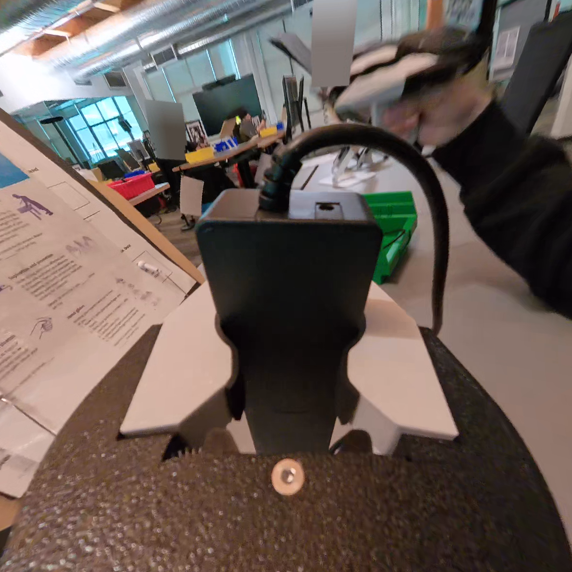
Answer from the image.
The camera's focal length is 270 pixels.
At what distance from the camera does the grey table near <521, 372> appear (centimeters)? 29 cm
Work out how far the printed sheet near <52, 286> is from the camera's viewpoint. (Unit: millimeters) 284 mm
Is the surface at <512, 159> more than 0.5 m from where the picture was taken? nope
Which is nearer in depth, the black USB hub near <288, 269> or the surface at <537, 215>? the black USB hub near <288, 269>
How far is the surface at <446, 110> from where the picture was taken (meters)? 0.28 m
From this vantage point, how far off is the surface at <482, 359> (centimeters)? 31 cm
